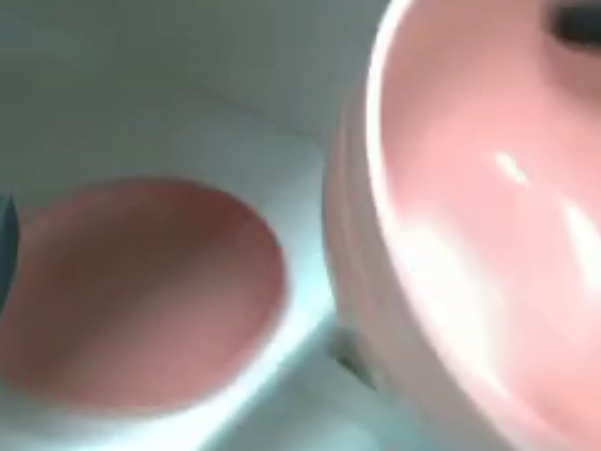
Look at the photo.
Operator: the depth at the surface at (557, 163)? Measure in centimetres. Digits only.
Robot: 26.5
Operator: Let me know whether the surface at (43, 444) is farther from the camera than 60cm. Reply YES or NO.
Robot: NO
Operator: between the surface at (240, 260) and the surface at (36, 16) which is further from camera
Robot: surface at (36, 16)
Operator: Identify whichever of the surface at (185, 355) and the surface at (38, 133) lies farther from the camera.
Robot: surface at (38, 133)
